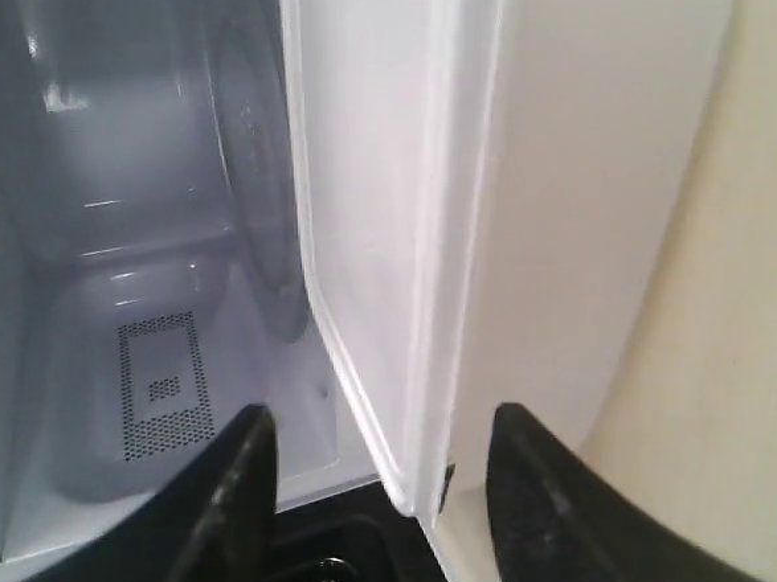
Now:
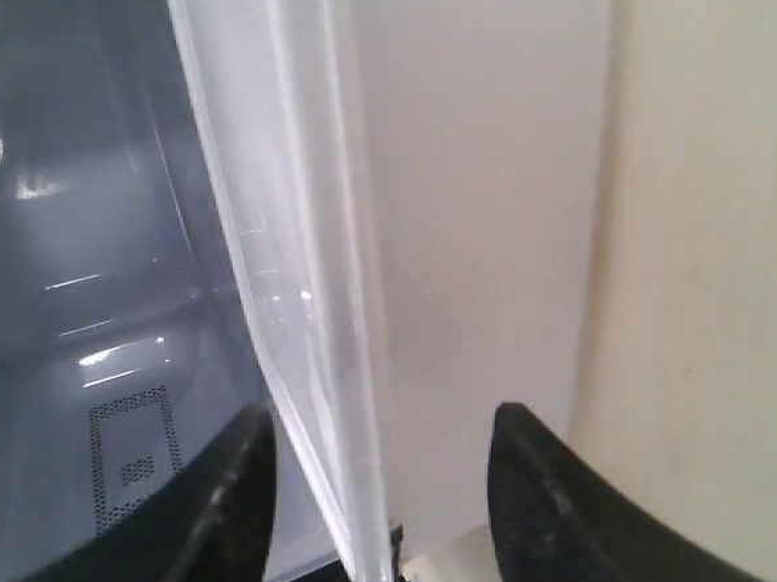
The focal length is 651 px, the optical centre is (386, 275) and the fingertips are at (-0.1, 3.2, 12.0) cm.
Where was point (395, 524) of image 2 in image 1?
[450, 462]
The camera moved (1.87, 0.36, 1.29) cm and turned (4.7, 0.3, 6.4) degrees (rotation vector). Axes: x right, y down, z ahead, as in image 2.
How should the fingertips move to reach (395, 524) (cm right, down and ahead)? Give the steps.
Match in image 1: (450, 462)
Lens distortion: small
Corrected for the turn = (450, 462) rotated by (-4.7, -0.3, -6.4) degrees = (472, 513)
Parallax in x = 472 - 395 = 77 px
Pixels from centre = 472 - 386 = 86 px
Depth = (focal length · move right - pixels from centre · move ahead) / parallax = (651 · 1.87 - 86 · 1.29) / 77 = (1217.37 - 110.94) / 77 = 1106.43 / 77 = 14.4 cm
Right of the camera = (x - centre x) · depth / focal length = (395 - 386) · 14.4 / 651 = 0.2 cm
Down from the camera = (y - centre y) · depth / focal length = (524 - 275) · 14.4 / 651 = 5.5 cm
From the fingertips = (right, down, depth) - fingertips = (0.2, 5.5, 14.4) - (-0.1, 3.2, 12.0) = (0.3, 2.3, 2.4) cm
Between the fingers? no
